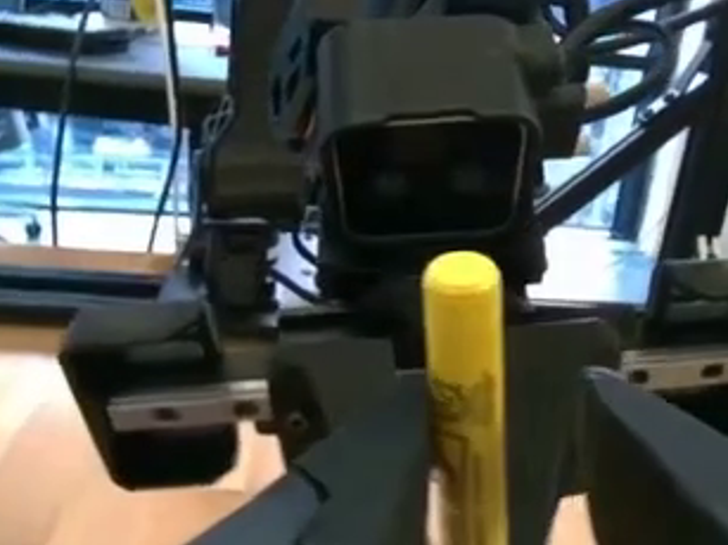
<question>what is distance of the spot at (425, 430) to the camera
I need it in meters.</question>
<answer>The depth of the spot at (425, 430) is 0.088 m.</answer>
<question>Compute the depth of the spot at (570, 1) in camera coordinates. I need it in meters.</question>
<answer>In this image, the depth of the spot at (570, 1) is roughly 0.226 m.</answer>
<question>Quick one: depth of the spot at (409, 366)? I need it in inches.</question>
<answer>Measured from the camera, the spot at (409, 366) is 7.7 in away.</answer>
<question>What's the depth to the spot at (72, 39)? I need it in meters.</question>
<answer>From the lens, the spot at (72, 39) is about 0.951 m away.</answer>
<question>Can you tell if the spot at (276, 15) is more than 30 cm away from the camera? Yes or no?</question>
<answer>Yes.</answer>
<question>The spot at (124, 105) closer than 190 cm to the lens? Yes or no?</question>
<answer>Yes.</answer>
